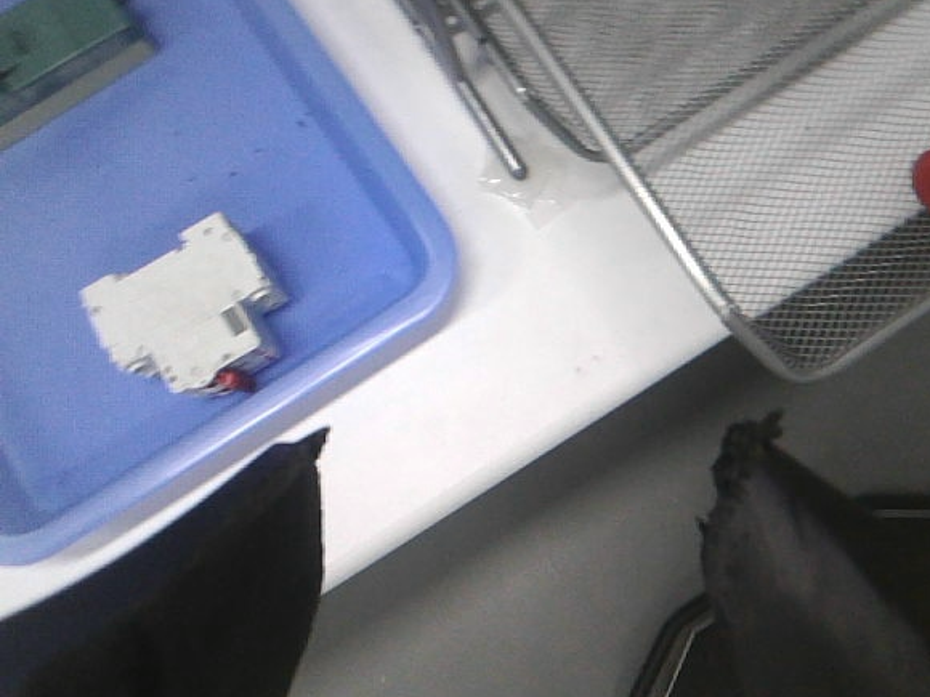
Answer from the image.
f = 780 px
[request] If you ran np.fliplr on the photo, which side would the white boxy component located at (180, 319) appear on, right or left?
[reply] right
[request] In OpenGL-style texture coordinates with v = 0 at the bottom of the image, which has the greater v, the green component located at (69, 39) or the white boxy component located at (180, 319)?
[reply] the green component
